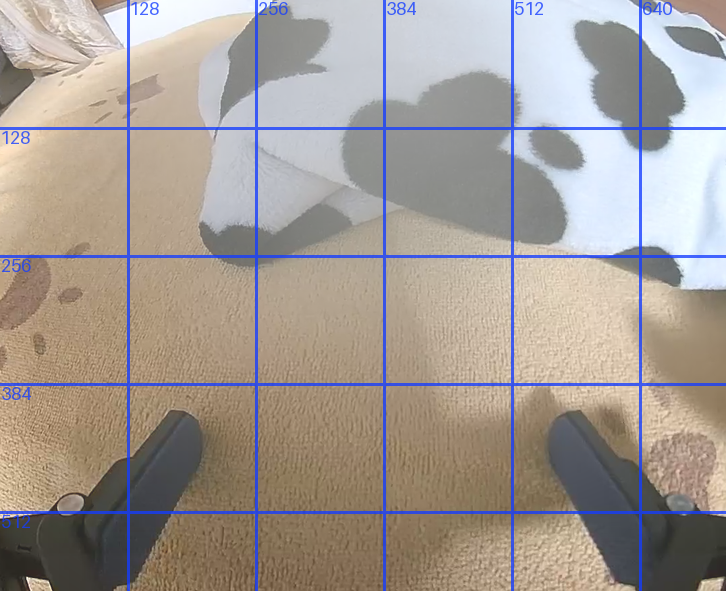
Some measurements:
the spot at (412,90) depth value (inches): 4
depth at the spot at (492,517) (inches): 4
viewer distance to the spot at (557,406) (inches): 4
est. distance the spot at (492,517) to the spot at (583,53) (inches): 6
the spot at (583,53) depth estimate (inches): 4
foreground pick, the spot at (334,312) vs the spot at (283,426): spot at (283,426)
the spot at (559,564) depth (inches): 3
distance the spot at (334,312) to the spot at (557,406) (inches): 3
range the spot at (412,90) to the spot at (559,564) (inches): 5
